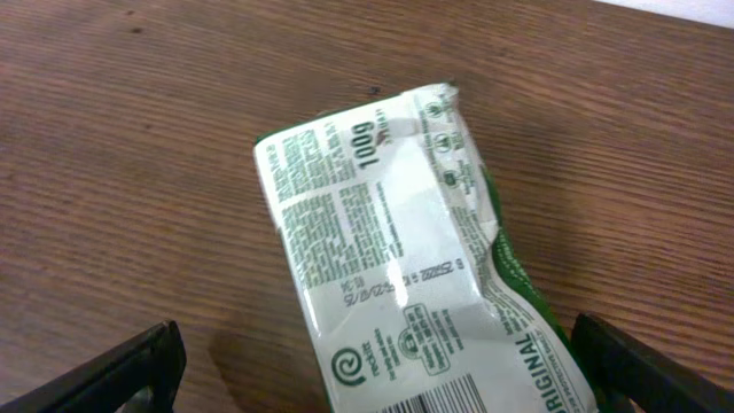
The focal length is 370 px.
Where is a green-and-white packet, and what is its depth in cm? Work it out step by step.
Pixel: (437, 334)
Endpoints: (303, 313), (510, 247)
Size in the image = √((510 − 303)² + (313 − 247)²) = 217 px
Real size ≈ 4.9 cm
Depth = focal length × real size / size in the image = 370 × 4.9 / 217 = 8.4 cm
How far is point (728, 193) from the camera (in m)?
0.120
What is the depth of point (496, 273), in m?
0.082
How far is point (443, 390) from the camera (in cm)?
7.5
